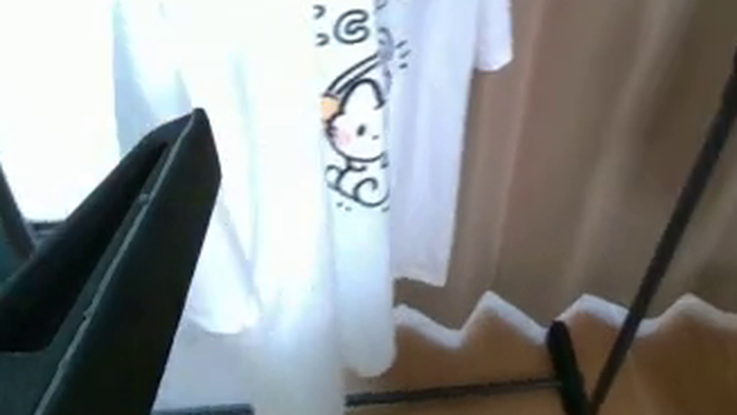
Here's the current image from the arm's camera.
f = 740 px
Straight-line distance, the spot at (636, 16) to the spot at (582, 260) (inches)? 20.0 inches.
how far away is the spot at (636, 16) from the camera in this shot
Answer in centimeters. 86.2 centimeters.
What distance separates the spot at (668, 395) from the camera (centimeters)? 131.4 centimeters.
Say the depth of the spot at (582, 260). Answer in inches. 49.3 inches.
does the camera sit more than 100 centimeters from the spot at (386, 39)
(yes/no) No.
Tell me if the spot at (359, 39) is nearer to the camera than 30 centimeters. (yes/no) No.
